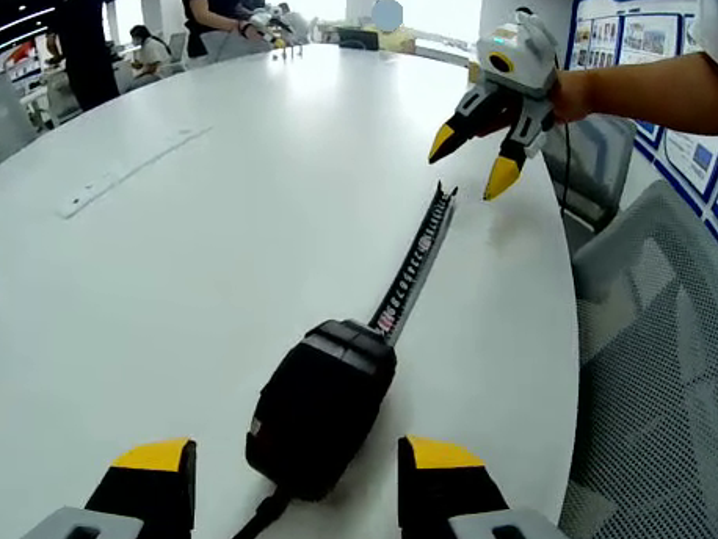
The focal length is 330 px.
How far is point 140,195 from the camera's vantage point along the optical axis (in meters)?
0.343

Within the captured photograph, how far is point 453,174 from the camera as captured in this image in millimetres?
451

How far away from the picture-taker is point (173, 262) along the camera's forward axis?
26.7cm

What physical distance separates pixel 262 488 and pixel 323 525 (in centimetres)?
4.2

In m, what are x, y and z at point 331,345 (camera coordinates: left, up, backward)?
(0.011, -0.030, -0.131)

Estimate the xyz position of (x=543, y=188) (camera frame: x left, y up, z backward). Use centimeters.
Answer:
(-30.7, 13.3, -47.5)

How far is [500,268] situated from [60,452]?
1.339 ft

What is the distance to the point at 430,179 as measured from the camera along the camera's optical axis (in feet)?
1.407

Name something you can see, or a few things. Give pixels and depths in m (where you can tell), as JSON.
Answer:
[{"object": "mesh chair", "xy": [670, 379]}, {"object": "case", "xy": [320, 406], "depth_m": 0.116}, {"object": "blade", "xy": [419, 260], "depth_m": 0.292}]

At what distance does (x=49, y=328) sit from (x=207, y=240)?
0.178m

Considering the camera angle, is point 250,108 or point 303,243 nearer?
point 303,243

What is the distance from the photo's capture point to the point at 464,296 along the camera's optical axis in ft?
0.916

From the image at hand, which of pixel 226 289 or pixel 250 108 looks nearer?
pixel 226 289

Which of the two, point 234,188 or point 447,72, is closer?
point 234,188

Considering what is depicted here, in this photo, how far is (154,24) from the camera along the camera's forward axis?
335.8cm

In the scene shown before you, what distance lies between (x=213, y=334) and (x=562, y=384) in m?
0.280

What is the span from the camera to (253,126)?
521mm

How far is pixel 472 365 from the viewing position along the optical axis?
0.231 metres
